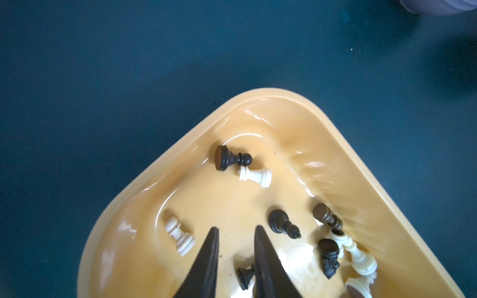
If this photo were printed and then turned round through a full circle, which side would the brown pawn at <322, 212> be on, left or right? right
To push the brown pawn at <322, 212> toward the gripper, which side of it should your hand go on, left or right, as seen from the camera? right
